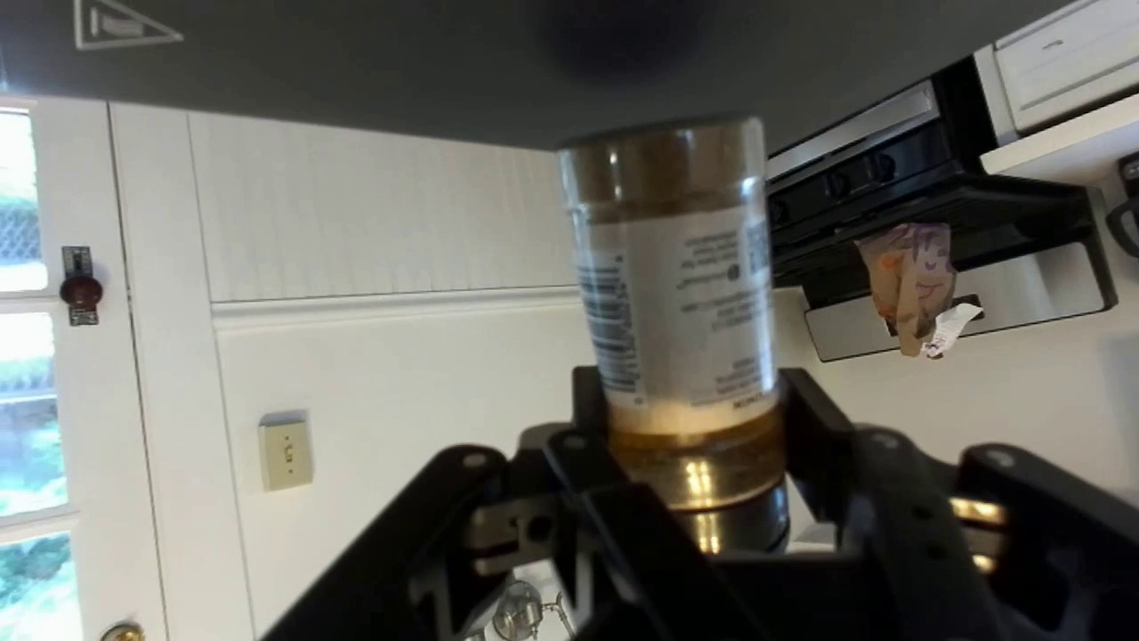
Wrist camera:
Input: Quick one: is the bottle at (662, 183) under 0.09 m wide? True or false?
Output: true
Input: How far away does the bottle at (662, 183) sit from the point where this was shot? Answer in a sentence.
Output: The camera is separated from the bottle at (662, 183) by 0.120 m.
Input: Tell me the actual length of the bottle at (662, 183). Answer in a sentence.
Output: Along its longest axis, the bottle at (662, 183) measures 0.075 m.
